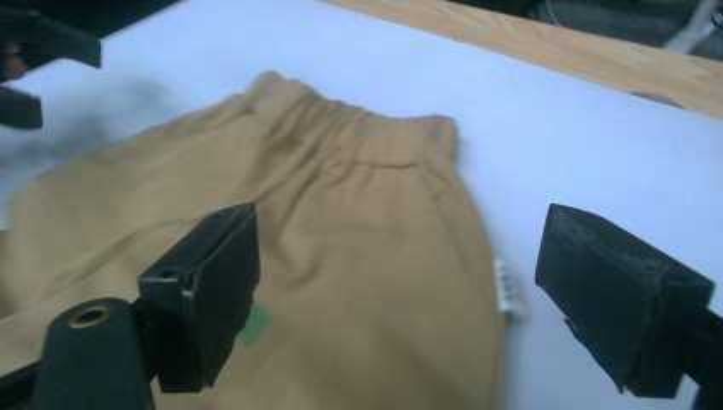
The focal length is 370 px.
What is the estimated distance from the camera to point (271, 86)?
0.968 ft

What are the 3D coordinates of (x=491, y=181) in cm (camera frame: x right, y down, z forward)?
(7.4, -1.3, 21.1)

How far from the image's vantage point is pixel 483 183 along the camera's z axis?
0.211 m

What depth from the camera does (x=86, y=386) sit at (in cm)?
4.7

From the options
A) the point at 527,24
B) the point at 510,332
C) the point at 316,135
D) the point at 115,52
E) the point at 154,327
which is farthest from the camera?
the point at 115,52

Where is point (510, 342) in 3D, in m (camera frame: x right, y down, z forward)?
(0.063, 0.058, 0.155)

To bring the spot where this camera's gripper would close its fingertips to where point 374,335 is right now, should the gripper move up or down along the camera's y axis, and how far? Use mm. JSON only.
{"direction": "down", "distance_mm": 52}

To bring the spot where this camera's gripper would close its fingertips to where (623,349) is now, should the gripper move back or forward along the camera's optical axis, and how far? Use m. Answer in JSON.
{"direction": "back", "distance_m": 0.042}

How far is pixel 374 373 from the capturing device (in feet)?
0.509

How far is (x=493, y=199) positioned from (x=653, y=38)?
5.072ft

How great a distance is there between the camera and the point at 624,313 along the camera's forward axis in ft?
0.226

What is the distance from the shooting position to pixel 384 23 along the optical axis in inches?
14.11

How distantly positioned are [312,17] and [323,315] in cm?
33.4

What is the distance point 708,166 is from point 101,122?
0.438 metres

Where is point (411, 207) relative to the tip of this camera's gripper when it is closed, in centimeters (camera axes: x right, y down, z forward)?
(1.9, -0.5, 9.2)

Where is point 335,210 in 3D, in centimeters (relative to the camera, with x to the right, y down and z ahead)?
(-1.5, 0.4, 21.1)

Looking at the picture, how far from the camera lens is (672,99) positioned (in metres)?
0.258

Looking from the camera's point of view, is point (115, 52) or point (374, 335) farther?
point (115, 52)

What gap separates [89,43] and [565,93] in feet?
1.150

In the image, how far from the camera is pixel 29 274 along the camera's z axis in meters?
0.225

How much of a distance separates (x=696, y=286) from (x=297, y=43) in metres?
0.364

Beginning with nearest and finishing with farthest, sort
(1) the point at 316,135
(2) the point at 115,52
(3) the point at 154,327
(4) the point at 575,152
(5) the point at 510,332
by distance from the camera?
(3) the point at 154,327 → (5) the point at 510,332 → (4) the point at 575,152 → (1) the point at 316,135 → (2) the point at 115,52

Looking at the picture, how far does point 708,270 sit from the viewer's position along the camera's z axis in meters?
0.159

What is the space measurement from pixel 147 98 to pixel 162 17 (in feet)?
0.634

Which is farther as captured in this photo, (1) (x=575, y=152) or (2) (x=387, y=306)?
(1) (x=575, y=152)

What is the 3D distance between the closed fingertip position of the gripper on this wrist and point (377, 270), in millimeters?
78

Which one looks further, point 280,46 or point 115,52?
point 115,52
